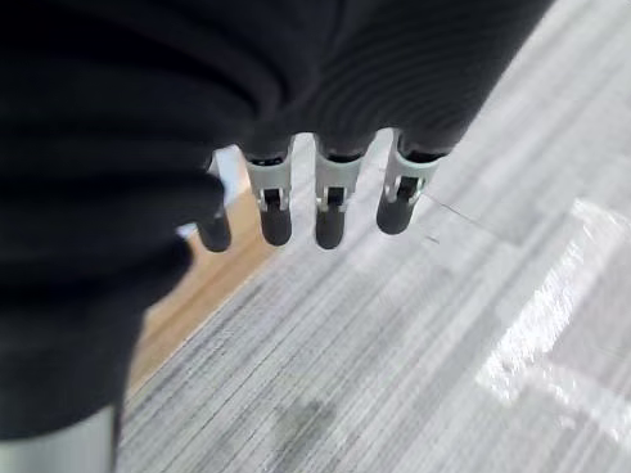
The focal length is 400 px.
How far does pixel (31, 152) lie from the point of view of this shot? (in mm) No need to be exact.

77

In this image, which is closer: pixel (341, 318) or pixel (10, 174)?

pixel (10, 174)

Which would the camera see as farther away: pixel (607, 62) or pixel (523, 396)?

pixel (607, 62)

